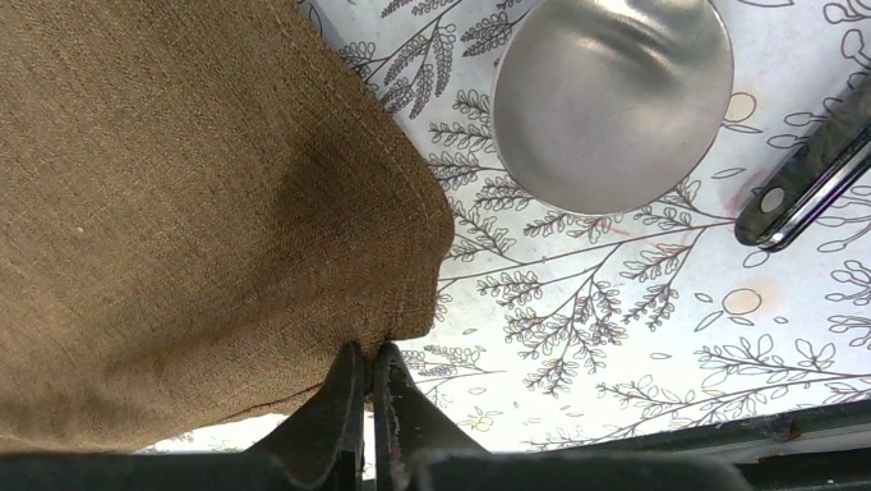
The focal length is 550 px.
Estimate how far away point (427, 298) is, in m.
0.160
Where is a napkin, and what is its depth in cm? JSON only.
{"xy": [82, 193], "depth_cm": 20.1}
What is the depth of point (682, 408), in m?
0.177
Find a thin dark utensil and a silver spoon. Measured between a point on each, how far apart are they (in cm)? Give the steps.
Thin dark utensil: at (837, 156), depth ≈ 11.3 cm
Silver spoon: at (613, 97), depth ≈ 11.6 cm
Gap across the image ≈ 4.7 cm
Depth gap = 11.6 − 11.3 = 0.3 cm
Distance = √(gap across the image² + depth gap²) = √(4.7² + 0.3²) = 4.7 cm
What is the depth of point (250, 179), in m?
0.175
